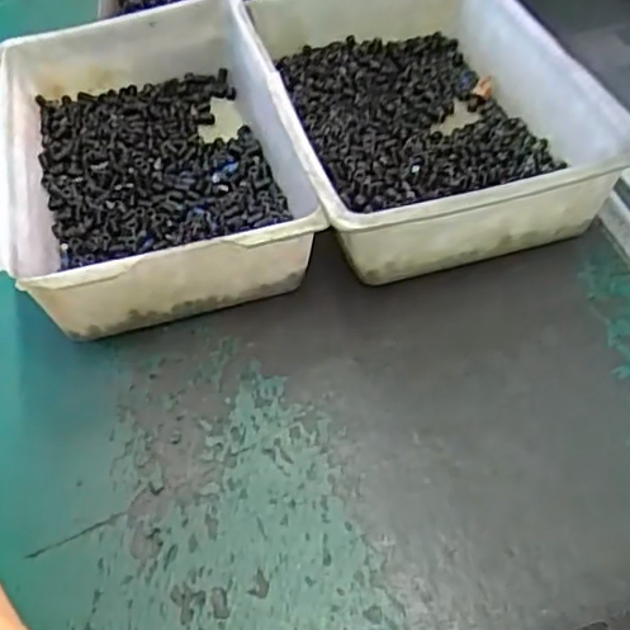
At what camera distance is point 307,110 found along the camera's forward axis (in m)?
0.384

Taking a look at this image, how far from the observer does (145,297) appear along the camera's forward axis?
12.41 inches

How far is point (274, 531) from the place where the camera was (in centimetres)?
27.0

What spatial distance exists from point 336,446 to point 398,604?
0.064 m

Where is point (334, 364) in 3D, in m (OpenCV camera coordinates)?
(0.008, 0.021, 0.315)

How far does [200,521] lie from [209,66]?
279 mm

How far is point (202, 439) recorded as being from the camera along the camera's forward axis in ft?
0.974

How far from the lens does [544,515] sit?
26.6cm

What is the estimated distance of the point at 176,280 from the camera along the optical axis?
12.25 inches

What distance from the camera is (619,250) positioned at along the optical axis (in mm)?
341

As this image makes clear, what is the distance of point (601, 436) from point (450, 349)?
6.8 centimetres

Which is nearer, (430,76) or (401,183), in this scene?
(401,183)

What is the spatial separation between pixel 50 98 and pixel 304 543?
0.306 meters

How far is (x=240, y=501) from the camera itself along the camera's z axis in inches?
10.98

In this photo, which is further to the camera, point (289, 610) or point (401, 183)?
point (401, 183)

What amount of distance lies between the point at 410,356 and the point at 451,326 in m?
0.024

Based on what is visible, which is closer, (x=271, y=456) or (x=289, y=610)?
(x=289, y=610)

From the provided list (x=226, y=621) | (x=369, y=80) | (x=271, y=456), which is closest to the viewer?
(x=226, y=621)

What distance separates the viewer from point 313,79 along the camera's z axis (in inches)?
16.21

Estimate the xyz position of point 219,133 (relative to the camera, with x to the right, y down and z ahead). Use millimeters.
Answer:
(-53, -100, 409)

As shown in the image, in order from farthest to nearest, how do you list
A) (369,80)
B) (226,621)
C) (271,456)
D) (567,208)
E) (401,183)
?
(369,80) > (401,183) > (567,208) > (271,456) > (226,621)

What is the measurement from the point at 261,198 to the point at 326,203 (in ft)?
0.241

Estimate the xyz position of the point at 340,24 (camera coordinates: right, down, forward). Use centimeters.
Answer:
(1.4, -16.4, 42.0)
